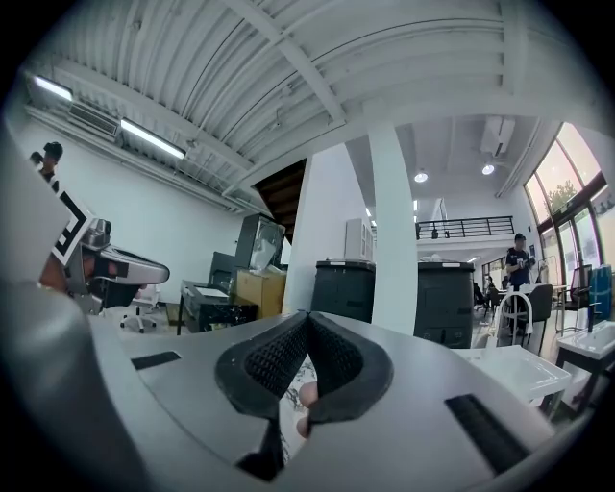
[INFO] range to pixel 430,145: 3.16 m.
[INFO] pixel 238,184 depth (from camera): 2.59 m.
[INFO] pixel 328,197 to pixel 364,222 dist: 0.90 m.
[INFO] farther from lens, pixel 328,197 or pixel 364,222: Pixel 364,222.
[INFO] pixel 323,128 depth (from camera): 1.39 m.
[INFO] nearer item, pixel 329,141 vs pixel 361,180: Pixel 329,141.
